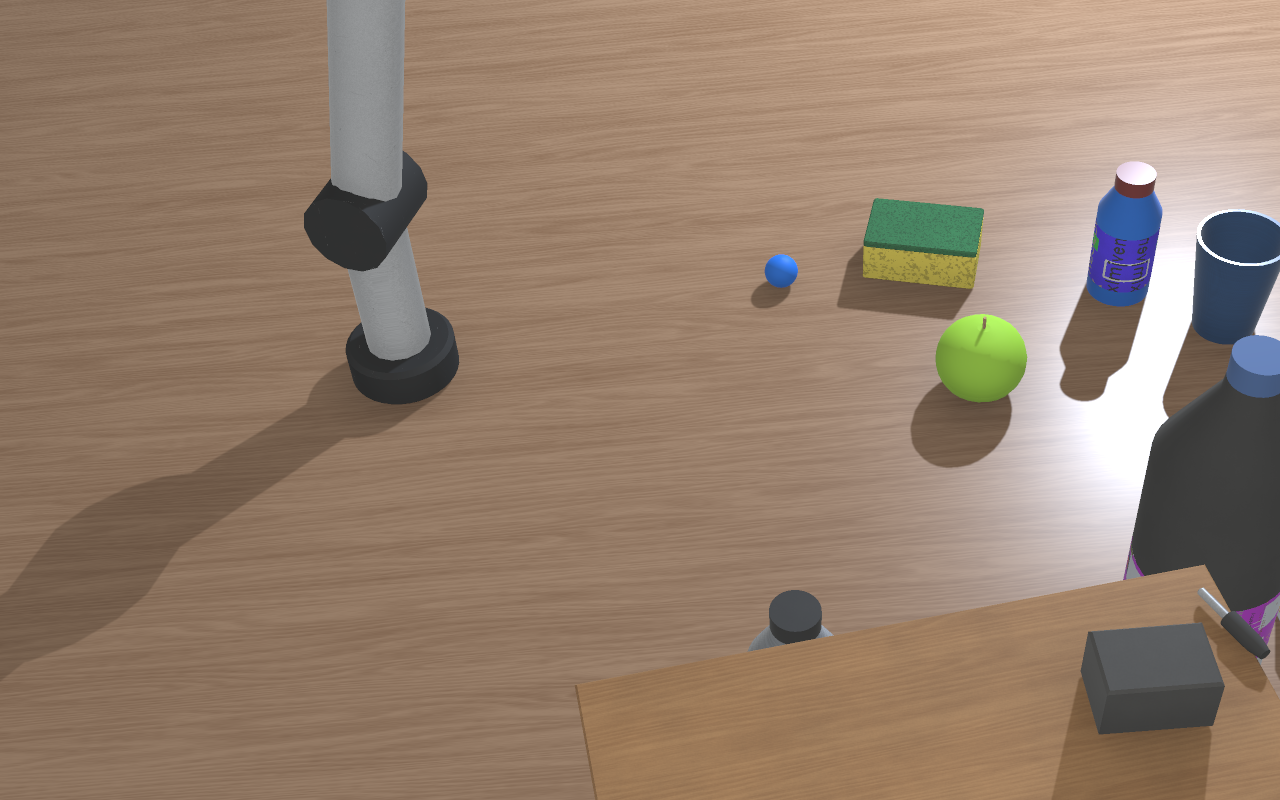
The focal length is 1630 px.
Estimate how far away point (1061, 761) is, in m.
0.674
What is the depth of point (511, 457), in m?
1.253
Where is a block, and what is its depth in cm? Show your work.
Location: (1151, 678)
Edge pixels: (1084, 683), (1219, 673)
Span in the image = √((1219 - 1084)² + (683 - 673)²) = 135 px
Physical span ≈ 5.4 cm
Distance from the camera = focal length · physical span / span in the image = 1630 · 5.4 / 135 = 65.2 cm
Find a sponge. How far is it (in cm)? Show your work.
Location: (923, 243)
Edge pixels: (865, 236), (979, 248)
Span in the image = √((979 - 865)² + (248 - 236)²) = 115 px
Physical span ≈ 9.3 cm
Distance from the camera = focal length · physical span / span in the image = 1630 · 9.3 / 115 = 131.8 cm
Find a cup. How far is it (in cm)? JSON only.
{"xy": [1231, 284], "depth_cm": 123.0}
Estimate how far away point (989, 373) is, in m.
1.214
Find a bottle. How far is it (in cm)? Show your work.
Location: (1125, 237)
Edge pixels: (1114, 305), (1138, 162)
Span in the image = √((1138 - 1114)² + (305 - 162)²) = 145 px
Physical span ≈ 12.1 cm
Distance from the camera = focal length · physical span / span in the image = 1630 · 12.1 / 145 = 136.0 cm
